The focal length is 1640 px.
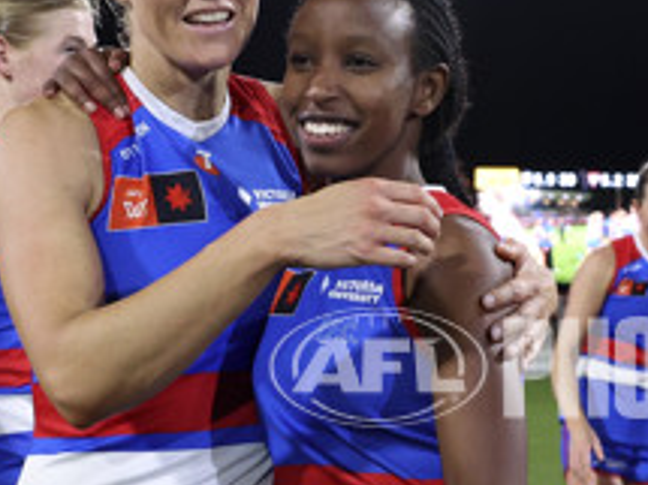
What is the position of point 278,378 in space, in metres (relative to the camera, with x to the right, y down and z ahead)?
(-0.07, 0.20, 2.42)

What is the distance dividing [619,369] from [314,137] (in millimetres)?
5004

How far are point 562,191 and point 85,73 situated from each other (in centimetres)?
6259

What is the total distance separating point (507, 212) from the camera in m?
63.1

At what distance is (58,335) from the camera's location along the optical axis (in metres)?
2.29

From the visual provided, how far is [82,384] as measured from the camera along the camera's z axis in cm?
223

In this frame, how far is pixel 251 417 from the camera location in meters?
2.57

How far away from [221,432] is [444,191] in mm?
515

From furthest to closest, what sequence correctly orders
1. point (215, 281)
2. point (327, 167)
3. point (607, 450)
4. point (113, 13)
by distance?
point (607, 450) → point (113, 13) → point (327, 167) → point (215, 281)

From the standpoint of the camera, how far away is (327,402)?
7.75 ft

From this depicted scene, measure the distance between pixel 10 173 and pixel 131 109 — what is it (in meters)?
0.25

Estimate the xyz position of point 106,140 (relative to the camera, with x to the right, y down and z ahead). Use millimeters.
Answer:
(-329, -155, 2605)

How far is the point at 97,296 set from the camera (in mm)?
2362

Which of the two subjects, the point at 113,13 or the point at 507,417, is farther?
the point at 113,13

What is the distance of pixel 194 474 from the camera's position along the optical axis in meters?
2.54

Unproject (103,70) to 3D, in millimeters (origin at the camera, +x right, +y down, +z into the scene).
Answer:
(-343, -269, 2691)

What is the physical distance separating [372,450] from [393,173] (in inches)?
16.9

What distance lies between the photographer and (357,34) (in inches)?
95.6

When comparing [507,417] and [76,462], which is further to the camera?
[76,462]

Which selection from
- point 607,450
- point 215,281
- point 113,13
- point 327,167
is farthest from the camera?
point 607,450

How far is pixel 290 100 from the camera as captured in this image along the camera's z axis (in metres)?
2.46

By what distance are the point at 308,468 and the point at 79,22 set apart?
1.82 metres
